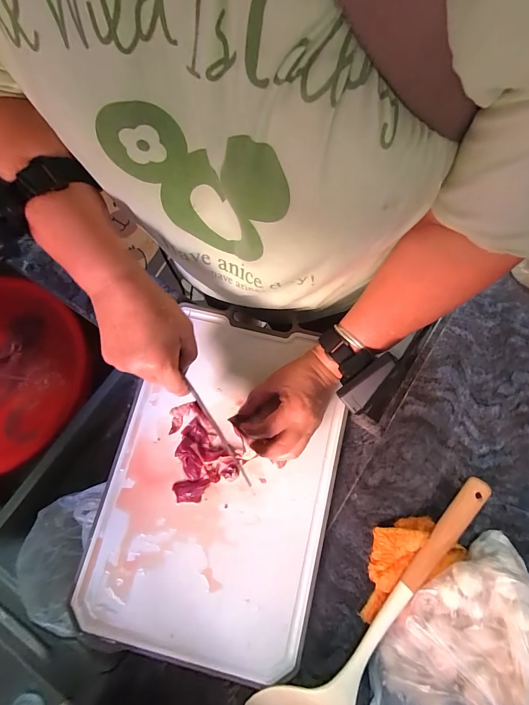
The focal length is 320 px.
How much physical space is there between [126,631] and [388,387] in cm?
40.2

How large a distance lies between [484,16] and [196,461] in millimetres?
399

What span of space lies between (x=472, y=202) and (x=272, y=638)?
44.7 centimetres

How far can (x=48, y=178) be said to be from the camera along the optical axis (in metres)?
0.253

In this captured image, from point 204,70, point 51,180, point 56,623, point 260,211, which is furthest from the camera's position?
point 56,623

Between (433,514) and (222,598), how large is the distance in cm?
26.4

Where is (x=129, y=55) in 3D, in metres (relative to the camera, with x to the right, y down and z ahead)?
(-0.070, -0.154, 0.165)

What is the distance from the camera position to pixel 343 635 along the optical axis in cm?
35.2

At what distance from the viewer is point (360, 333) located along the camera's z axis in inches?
12.88

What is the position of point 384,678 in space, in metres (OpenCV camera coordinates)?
(0.123, 0.332, 0.322)

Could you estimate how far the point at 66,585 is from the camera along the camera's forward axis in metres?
0.385

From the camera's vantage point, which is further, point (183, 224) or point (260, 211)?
point (183, 224)

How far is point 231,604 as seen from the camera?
35.1cm

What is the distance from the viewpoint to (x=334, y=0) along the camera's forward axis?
12.3 cm

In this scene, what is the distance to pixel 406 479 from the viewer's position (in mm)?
392

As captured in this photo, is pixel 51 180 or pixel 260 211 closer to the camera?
pixel 260 211

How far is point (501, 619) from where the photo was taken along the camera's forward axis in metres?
0.286

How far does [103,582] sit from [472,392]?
49.6 cm

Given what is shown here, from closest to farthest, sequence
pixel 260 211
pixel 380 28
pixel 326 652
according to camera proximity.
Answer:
1. pixel 380 28
2. pixel 260 211
3. pixel 326 652

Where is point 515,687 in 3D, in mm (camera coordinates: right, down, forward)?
(211, 282, 264)

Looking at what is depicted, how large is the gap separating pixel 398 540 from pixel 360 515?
0.150ft

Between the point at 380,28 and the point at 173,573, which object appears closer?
the point at 380,28

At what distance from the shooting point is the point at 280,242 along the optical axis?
22.2 cm
